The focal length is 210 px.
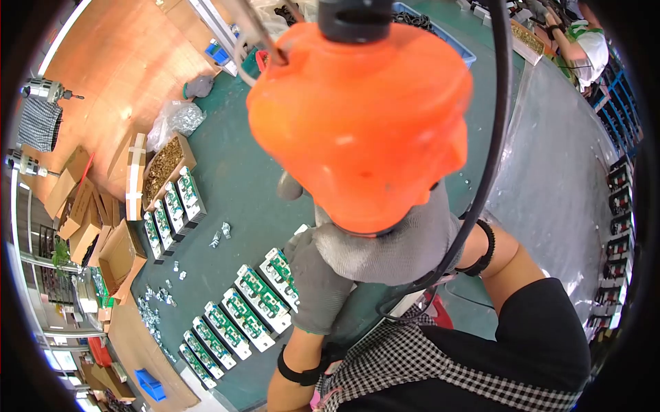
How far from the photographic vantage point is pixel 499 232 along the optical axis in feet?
0.59

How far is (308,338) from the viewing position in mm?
220

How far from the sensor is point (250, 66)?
19.16 inches

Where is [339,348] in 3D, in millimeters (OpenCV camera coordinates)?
(20, 230, 262)

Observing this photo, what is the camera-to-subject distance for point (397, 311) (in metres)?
0.34

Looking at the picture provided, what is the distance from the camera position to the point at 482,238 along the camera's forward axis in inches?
6.44

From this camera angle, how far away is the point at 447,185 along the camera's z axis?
31.9cm

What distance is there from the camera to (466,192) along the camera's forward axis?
0.32m

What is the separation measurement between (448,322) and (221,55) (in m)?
1.19

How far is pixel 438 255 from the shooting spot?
0.11 m

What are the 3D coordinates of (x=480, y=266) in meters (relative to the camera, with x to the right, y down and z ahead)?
(0.165, 0.074, 0.174)

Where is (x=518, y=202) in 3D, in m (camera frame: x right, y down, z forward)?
(0.382, 0.009, 0.291)

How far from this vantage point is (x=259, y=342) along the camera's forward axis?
1.002 ft
